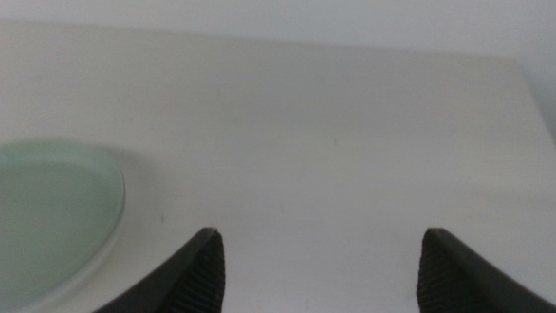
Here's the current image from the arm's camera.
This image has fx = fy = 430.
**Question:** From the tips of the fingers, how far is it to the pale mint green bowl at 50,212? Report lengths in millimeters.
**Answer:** 332 mm

